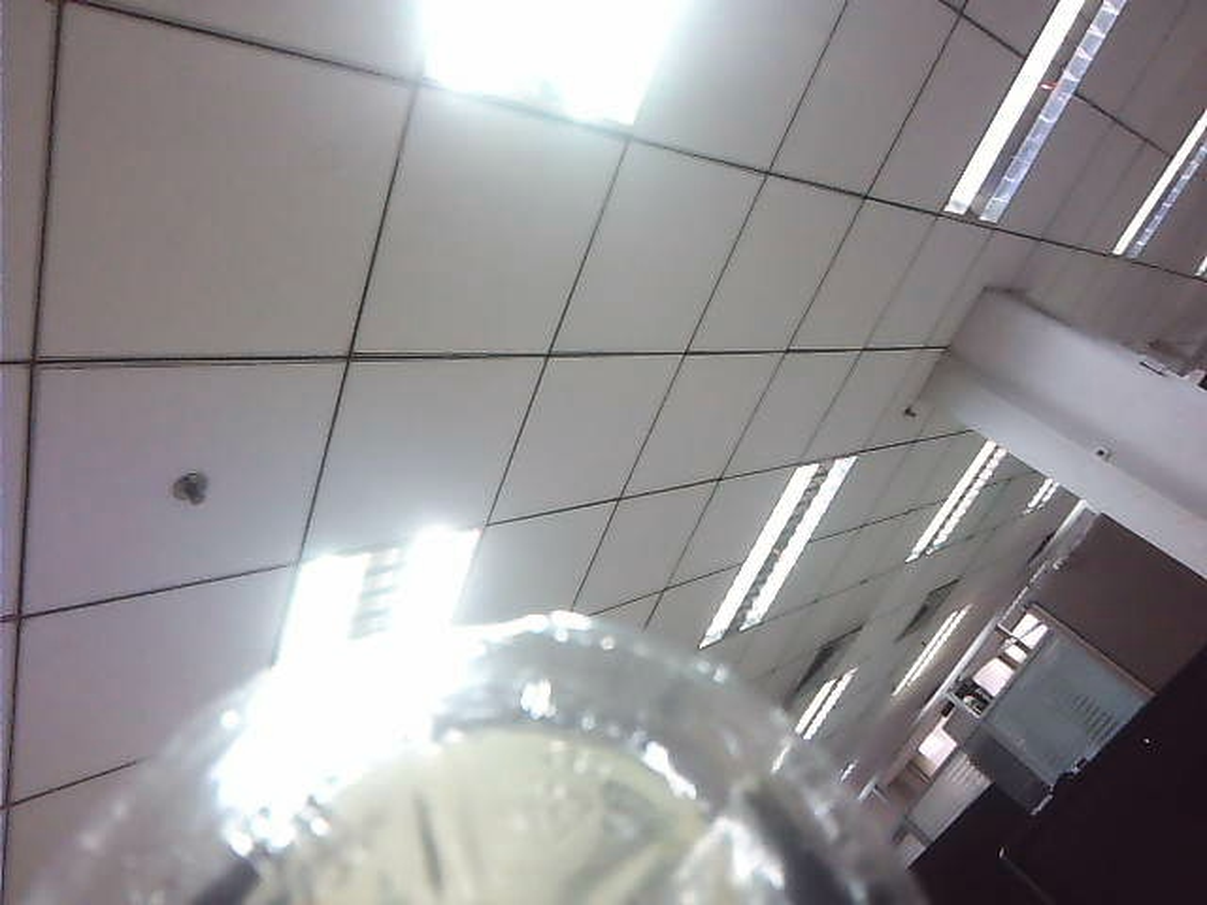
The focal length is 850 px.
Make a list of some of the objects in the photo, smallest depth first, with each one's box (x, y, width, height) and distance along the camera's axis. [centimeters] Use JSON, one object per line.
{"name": "fluorescent ceiling light", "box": [422, 0, 263, 124], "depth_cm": 171.9}
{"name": "fluorescent ceiling light", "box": [277, 528, 202, 136], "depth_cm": 233.0}
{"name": "fluorescent ceiling light", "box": [945, 0, 139, 213], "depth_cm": 278.5}
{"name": "fluorescent ceiling light", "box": [981, 0, 147, 222], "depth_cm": 308.7}
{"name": "fluorescent ceiling light", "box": [700, 456, 156, 193], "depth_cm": 362.1}
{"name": "fluorescent ceiling light", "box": [1113, 109, 94, 149], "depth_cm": 394.5}
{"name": "fluorescent ceiling light", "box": [905, 441, 100, 121], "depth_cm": 475.8}
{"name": "fluorescent ceiling light", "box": [796, 667, 62, 72], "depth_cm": 552.3}
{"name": "fluorescent ceiling light", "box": [892, 607, 75, 89], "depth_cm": 630.5}

